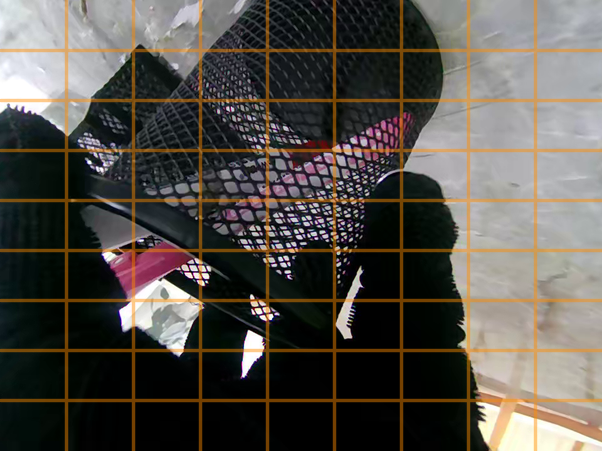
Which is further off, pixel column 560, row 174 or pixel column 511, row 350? pixel column 511, row 350
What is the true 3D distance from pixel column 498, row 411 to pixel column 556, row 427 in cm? approximately 5.2 centimeters
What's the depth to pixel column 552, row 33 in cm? approximately 9.5 centimeters
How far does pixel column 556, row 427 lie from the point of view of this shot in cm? approximately 34.1 centimeters
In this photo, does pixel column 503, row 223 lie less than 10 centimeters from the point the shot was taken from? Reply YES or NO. NO
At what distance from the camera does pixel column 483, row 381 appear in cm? approximately 39.0 centimeters
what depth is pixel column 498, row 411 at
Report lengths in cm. approximately 38.2 centimeters
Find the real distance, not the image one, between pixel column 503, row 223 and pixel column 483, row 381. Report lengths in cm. approximately 30.2 centimeters
